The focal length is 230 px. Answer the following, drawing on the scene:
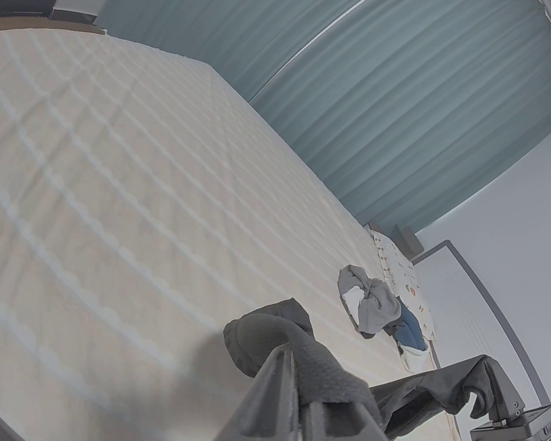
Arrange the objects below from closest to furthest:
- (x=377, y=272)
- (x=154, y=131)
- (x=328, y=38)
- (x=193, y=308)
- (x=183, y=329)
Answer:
1. (x=183, y=329)
2. (x=193, y=308)
3. (x=154, y=131)
4. (x=377, y=272)
5. (x=328, y=38)

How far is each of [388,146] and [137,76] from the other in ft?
5.072

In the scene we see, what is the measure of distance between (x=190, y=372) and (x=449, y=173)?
2.012m

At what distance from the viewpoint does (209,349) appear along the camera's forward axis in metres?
0.260

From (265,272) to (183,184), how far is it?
23.4cm

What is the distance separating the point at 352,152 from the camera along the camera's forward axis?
154.9cm

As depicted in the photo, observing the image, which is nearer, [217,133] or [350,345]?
[350,345]

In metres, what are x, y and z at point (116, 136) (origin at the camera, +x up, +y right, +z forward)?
(0.154, -0.292, 0.357)

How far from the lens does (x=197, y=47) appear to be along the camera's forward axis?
1.351m

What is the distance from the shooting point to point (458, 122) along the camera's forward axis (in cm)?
127.5

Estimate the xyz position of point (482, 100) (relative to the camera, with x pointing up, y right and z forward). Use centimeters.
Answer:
(92.5, 149.6, 114.2)

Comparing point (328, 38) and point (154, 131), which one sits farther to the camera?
point (328, 38)

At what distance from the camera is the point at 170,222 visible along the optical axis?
1.134 ft

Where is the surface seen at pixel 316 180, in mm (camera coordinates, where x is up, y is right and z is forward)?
(235, 234, 1276)

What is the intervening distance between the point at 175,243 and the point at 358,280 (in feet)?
1.813

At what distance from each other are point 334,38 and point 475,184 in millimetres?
1590

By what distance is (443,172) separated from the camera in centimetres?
148.0

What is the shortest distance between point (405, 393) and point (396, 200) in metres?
1.755

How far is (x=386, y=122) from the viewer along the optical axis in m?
1.400

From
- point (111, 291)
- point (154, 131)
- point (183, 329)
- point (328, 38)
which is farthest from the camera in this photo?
point (328, 38)

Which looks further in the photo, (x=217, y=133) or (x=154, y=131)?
(x=217, y=133)

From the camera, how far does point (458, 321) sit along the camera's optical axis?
0.949 m

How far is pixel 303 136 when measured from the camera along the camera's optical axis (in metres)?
1.562
